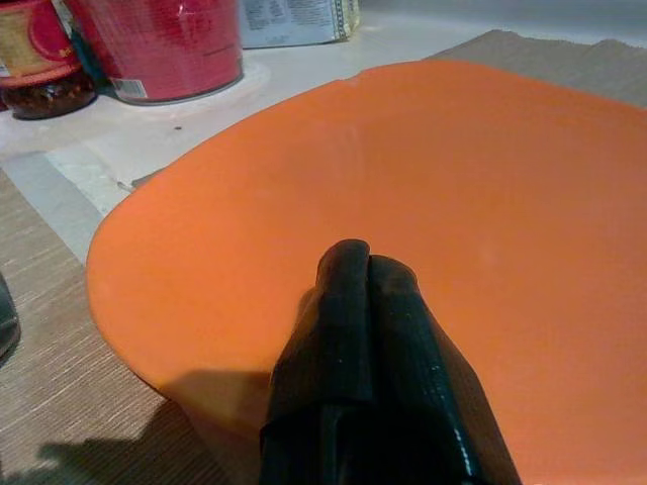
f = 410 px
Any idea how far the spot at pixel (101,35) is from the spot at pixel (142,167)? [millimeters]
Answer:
121 millimeters
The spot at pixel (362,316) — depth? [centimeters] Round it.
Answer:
7 centimeters
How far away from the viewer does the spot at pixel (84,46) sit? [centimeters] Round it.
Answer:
31 centimeters
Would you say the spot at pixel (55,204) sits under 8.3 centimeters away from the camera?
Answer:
No
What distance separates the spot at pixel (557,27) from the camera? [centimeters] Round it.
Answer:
34 centimeters
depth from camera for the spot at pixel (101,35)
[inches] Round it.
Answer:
11 inches
